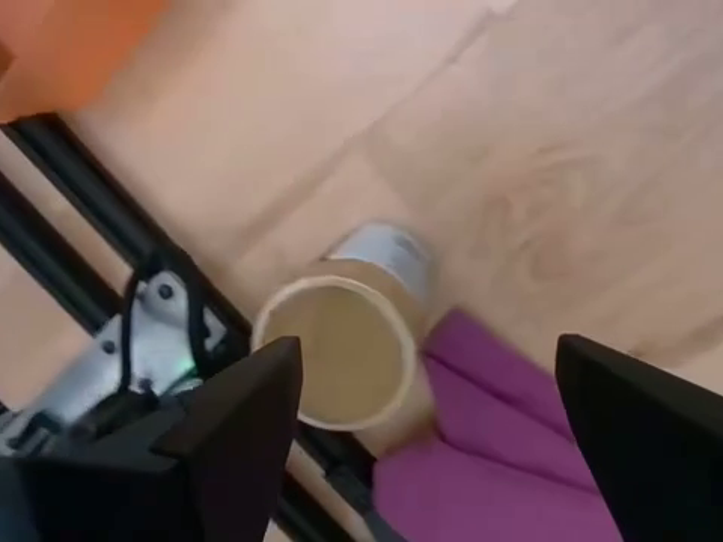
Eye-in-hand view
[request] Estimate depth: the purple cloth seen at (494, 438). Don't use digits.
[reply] Ten inches
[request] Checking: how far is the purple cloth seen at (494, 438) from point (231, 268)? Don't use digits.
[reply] Seven inches
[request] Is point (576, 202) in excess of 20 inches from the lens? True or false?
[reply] False
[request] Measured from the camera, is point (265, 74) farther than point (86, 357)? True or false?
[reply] False
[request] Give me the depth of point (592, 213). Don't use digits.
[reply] Ten inches
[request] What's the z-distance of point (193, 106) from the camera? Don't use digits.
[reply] Eleven inches
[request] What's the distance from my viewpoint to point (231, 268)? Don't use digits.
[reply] Twelve inches
